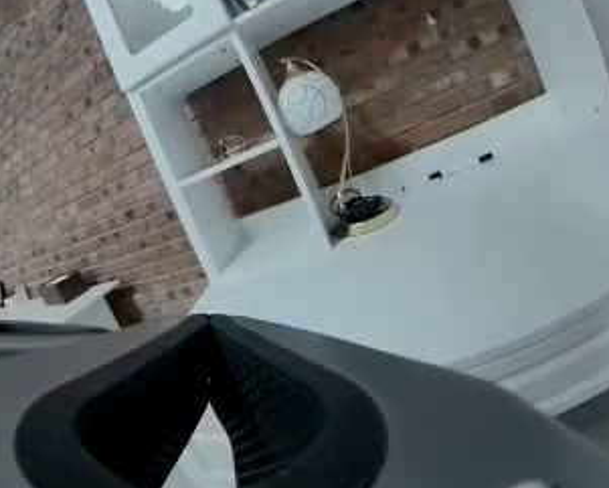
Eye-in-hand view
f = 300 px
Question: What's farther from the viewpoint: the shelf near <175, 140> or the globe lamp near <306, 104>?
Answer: shelf

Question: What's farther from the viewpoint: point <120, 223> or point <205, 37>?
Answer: point <120, 223>

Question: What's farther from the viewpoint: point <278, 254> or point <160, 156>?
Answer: point <278, 254>

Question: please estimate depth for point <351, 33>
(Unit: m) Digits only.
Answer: 0.741

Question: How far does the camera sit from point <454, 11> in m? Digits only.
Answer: 0.701

